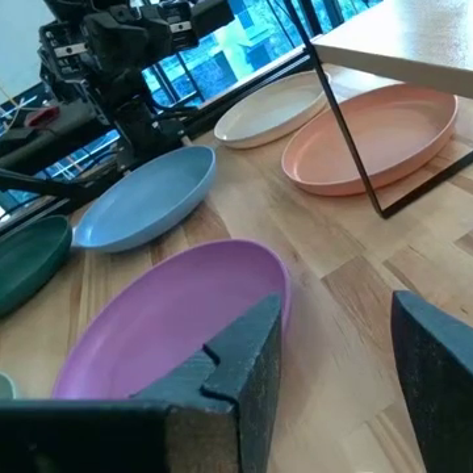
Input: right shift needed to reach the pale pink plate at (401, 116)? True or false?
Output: true
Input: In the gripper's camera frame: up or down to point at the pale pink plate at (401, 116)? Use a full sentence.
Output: Pointing the TCP at the pale pink plate at (401, 116) means moving it in the image up.
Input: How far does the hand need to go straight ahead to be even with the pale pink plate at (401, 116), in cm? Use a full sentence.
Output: Along where the gripper points, the separation between its tips and the pale pink plate at (401, 116) is 38.9 cm.
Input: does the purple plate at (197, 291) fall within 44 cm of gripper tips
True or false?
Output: true
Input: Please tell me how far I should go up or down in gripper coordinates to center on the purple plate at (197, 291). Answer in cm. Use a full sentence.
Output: In the tool frame, the vertical correction needed to align with the purple plate at (197, 291) is 11.9 cm down.
